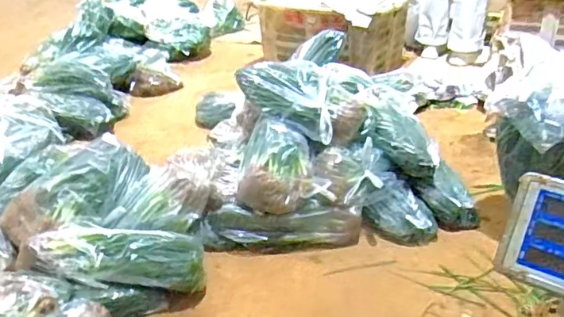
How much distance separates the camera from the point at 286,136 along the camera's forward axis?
1432 mm

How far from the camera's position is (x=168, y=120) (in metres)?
2.206

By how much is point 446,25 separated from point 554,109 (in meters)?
1.542

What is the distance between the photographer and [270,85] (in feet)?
5.111

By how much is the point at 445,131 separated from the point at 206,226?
1.032 meters

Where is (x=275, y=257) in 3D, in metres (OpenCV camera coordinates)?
(-0.017, 0.258, 1.418)

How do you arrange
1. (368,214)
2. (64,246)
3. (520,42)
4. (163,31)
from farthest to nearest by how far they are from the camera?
(163,31)
(520,42)
(368,214)
(64,246)

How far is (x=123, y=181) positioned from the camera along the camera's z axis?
4.835ft

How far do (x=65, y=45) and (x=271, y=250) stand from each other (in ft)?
5.035

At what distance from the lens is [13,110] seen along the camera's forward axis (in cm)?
199.6

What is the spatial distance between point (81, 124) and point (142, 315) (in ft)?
3.376

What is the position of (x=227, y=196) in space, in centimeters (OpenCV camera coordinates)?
(-14.4, 10.0, 144.8)

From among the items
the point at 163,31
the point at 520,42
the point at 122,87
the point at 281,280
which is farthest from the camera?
the point at 163,31

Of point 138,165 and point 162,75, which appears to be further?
point 162,75

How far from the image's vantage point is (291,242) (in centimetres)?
149.9

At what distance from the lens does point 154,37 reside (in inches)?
110.41

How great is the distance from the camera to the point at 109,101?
7.061 feet

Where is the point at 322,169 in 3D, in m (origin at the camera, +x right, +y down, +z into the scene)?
(0.110, 0.029, 1.473)

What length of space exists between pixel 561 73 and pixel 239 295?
0.937m

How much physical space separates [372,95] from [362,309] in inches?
28.85

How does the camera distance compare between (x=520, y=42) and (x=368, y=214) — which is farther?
(x=520, y=42)

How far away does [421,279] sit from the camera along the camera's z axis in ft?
4.537
